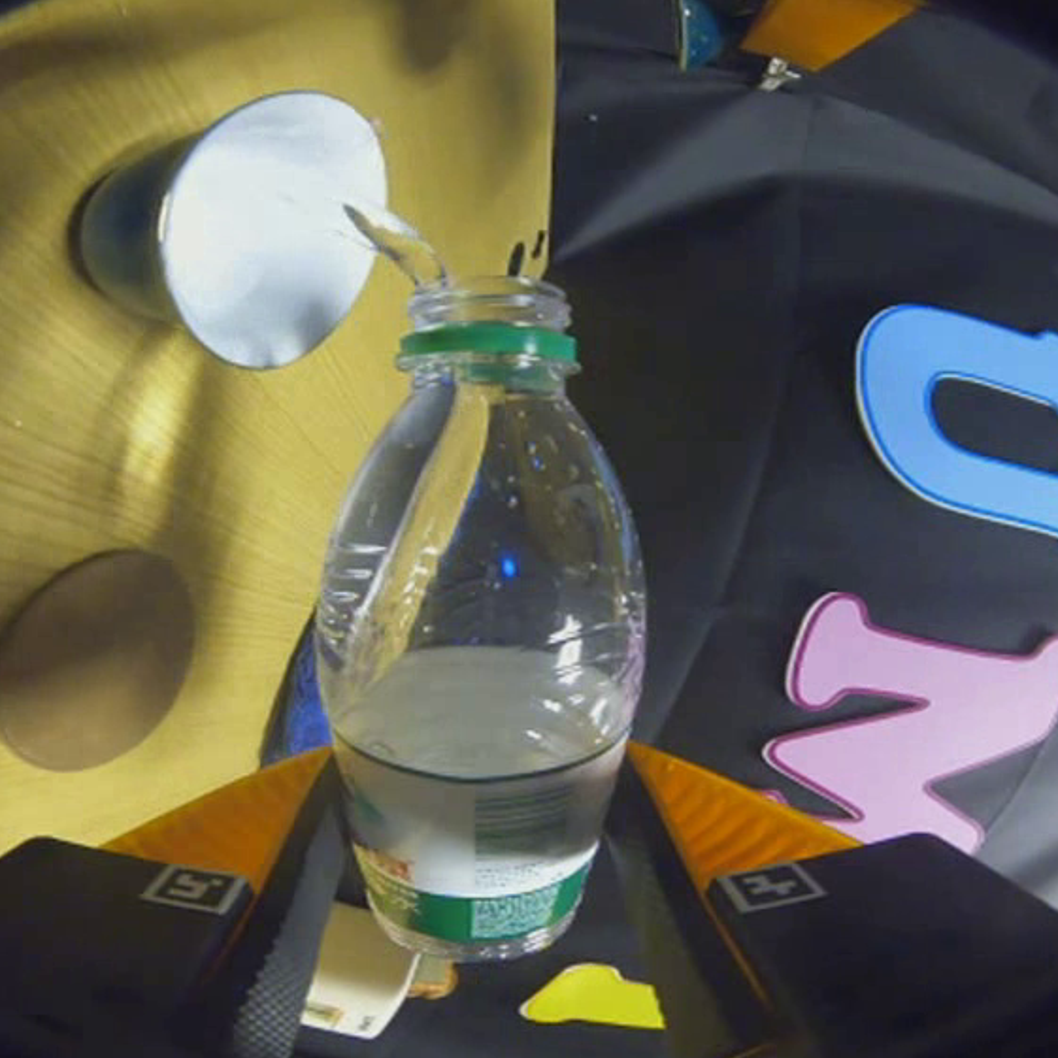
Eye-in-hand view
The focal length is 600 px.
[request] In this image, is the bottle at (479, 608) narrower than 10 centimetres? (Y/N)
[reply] Y
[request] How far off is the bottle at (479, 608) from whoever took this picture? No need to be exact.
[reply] 10 centimetres
